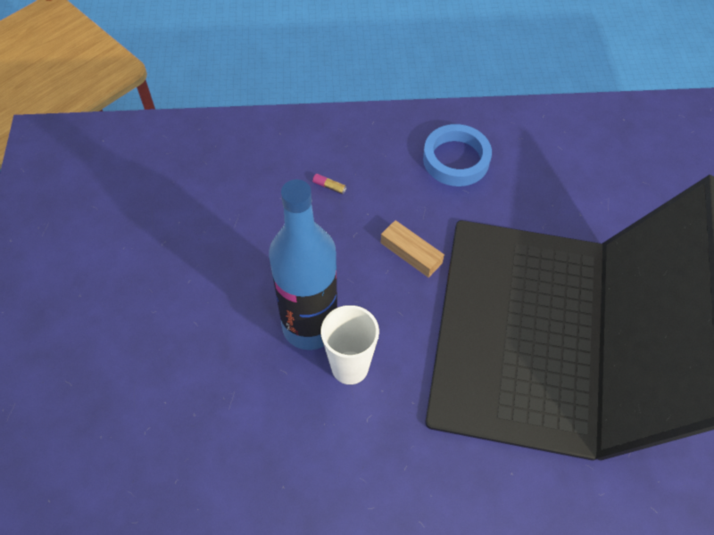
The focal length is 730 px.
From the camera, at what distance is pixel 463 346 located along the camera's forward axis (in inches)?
37.84

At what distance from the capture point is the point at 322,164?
1.129 m

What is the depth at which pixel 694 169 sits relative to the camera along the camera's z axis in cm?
113.0

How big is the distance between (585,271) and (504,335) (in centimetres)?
15.7

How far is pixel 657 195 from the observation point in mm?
1104

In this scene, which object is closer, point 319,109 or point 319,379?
point 319,379

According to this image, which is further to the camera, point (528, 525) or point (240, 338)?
point (240, 338)

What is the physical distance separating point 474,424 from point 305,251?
0.316m

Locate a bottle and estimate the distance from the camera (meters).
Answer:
(303, 269), 0.800 meters

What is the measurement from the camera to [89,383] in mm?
942

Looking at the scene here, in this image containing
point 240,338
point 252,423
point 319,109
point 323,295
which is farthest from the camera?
point 319,109

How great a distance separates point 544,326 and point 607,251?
15.1cm

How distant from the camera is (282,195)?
2.385 feet

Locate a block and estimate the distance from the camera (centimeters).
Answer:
(411, 249), 102.3 centimeters

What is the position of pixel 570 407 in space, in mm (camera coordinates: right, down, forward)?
(269, 176, 919)

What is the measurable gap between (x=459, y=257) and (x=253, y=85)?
1.568 m

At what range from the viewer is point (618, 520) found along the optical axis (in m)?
0.861

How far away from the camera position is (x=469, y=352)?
957 mm

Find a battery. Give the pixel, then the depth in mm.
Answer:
(329,184), 1093 mm

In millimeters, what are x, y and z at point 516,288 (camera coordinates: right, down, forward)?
(220, 29, 1005)
